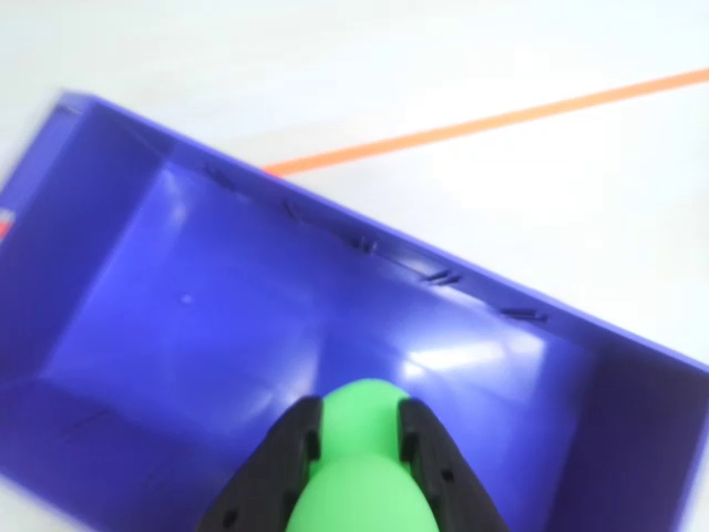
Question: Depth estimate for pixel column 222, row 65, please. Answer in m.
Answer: Estimated at 0.243 m.

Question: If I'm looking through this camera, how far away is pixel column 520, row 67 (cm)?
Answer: Around 24.2 cm.

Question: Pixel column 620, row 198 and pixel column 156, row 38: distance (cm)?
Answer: Roughly 29.8 cm in a straight line.

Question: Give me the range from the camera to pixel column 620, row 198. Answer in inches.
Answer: 8.6 in from the camera.

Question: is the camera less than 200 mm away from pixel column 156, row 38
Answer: no

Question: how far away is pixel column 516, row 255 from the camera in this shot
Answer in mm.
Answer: 209 mm, roughly.

